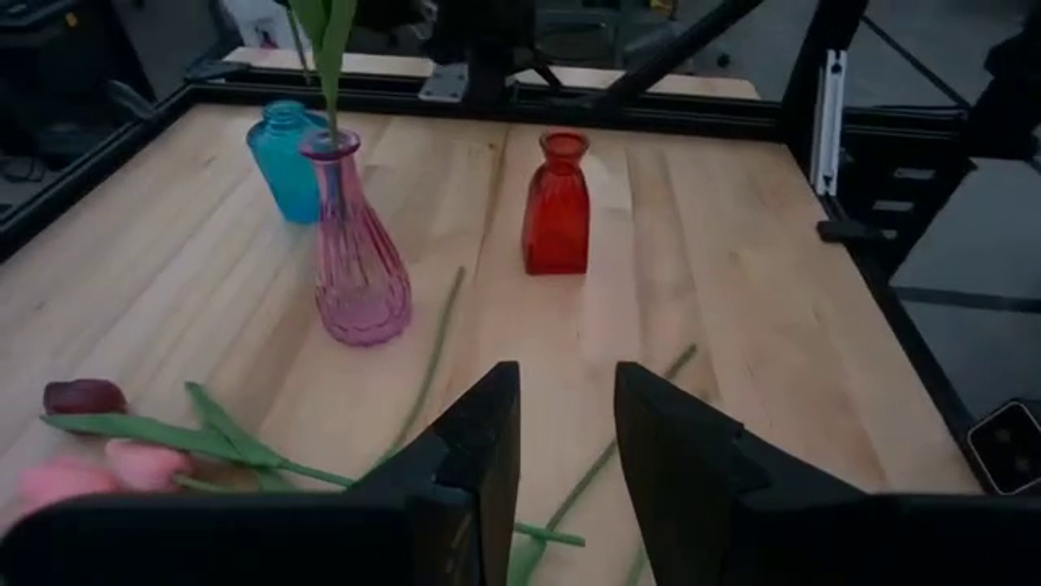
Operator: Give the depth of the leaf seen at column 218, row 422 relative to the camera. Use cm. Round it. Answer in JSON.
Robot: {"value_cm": 32}
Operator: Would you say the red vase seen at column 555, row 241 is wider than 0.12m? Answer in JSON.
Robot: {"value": false}
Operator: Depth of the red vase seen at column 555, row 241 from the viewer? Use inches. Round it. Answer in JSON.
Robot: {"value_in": 17}
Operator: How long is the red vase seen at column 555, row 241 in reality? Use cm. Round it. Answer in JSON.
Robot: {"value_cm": 11}
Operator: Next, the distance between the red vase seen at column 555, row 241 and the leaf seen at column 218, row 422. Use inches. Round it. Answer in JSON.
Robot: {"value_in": 10}
